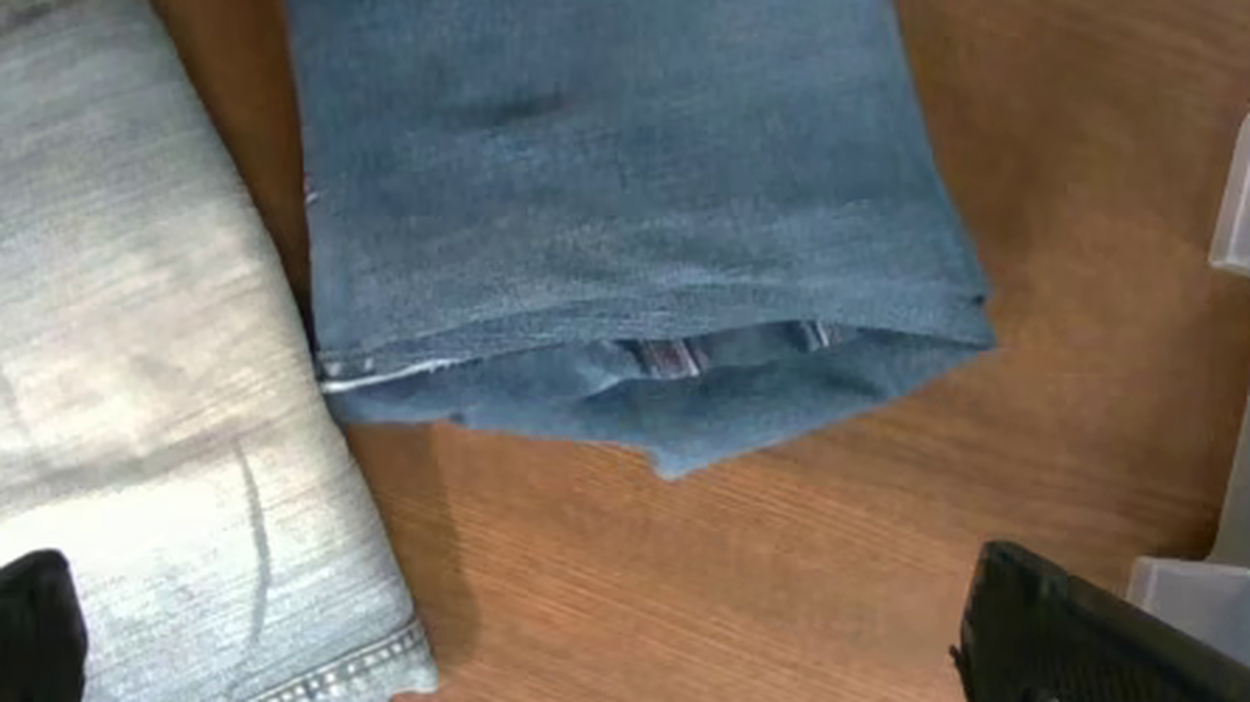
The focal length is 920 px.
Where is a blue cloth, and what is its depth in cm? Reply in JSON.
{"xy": [644, 259], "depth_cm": 25.0}
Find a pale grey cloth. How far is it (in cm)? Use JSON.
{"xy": [26, 386], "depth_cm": 26.4}
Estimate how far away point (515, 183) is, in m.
0.254
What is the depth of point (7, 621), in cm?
8.2
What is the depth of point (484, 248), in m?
0.249
